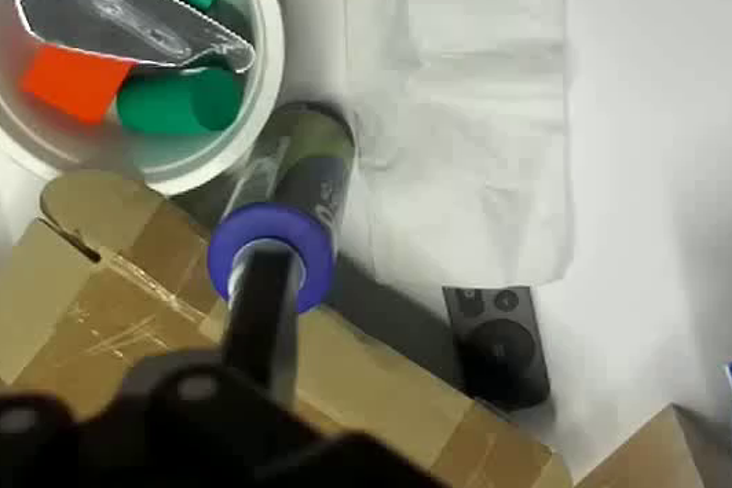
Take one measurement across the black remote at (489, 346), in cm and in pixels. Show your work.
Actual size ≈ 4.5 cm
Endpoints: (458, 353), (538, 337)
Size in the image = √((538 − 458)² + (353 − 337)²) = 82 px
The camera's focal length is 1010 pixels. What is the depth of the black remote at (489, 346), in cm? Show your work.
Distance = focal length × actual size / size in the image = 1010 × 4.5 / 82 = 55.4 cm
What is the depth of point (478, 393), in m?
0.572
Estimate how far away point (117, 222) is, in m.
0.470
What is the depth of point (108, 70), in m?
0.477
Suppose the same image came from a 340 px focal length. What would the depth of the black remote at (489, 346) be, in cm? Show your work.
Distance = focal length × actual size / size in the image = 340 × 4.5 / 82 = 18.7 cm
